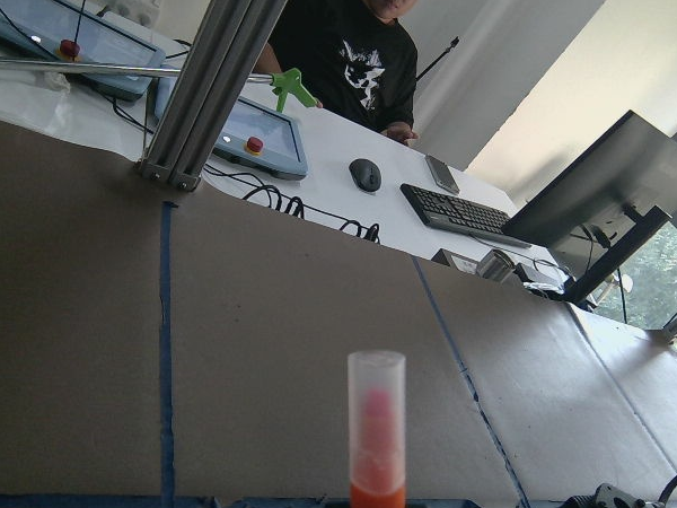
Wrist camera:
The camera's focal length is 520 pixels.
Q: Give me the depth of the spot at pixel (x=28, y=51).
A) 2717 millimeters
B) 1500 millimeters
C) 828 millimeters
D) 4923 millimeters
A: C) 828 millimeters
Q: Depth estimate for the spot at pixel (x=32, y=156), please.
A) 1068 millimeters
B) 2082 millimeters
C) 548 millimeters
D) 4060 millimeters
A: C) 548 millimeters
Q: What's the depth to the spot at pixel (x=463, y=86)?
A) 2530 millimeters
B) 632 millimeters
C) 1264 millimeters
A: A) 2530 millimeters
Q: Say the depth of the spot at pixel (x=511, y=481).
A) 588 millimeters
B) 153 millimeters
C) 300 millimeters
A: A) 588 millimeters
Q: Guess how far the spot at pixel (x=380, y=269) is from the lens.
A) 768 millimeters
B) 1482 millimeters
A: A) 768 millimeters
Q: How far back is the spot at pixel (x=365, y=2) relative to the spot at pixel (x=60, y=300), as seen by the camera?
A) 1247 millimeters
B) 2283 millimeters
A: A) 1247 millimeters
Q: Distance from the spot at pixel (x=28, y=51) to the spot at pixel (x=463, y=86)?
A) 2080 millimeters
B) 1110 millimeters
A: A) 2080 millimeters
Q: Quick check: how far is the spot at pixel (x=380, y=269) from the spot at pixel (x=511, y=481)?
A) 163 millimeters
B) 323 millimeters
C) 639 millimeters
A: B) 323 millimeters
